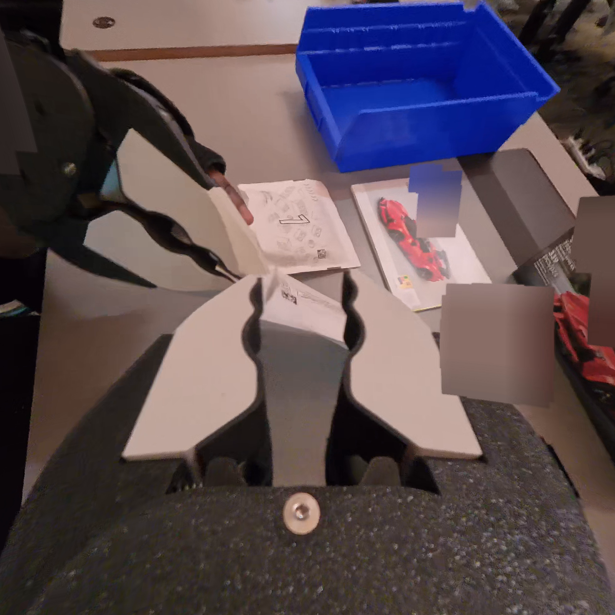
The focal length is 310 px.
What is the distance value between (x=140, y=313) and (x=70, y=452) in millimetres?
304

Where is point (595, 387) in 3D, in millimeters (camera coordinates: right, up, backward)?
(295, -82, -321)

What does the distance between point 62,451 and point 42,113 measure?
0.467 feet

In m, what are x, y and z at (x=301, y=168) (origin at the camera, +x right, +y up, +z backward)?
(-0.009, 0.198, -0.435)

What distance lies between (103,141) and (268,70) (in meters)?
0.495

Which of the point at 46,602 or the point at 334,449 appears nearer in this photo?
the point at 46,602

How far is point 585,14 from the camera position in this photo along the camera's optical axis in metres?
2.149

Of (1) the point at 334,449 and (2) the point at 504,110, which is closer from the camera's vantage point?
(1) the point at 334,449

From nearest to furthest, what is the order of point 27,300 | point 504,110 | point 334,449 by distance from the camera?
1. point 334,449
2. point 27,300
3. point 504,110

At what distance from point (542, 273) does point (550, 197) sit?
18.8 centimetres

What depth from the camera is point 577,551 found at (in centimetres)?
5.0

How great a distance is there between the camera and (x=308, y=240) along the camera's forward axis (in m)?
0.363

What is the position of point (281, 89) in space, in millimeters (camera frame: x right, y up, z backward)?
(-43, 355, -495)

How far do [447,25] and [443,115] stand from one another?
0.750ft

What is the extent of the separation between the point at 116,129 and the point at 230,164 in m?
0.320

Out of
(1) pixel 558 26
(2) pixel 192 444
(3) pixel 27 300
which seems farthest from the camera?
(1) pixel 558 26

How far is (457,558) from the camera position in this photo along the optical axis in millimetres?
46

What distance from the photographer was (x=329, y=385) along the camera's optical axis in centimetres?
32.6

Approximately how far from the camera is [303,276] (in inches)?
14.61

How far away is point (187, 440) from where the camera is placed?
6.5 centimetres

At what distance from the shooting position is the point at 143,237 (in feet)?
0.489

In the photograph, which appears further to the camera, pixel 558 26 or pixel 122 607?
pixel 558 26

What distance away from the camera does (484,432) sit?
6.6 cm
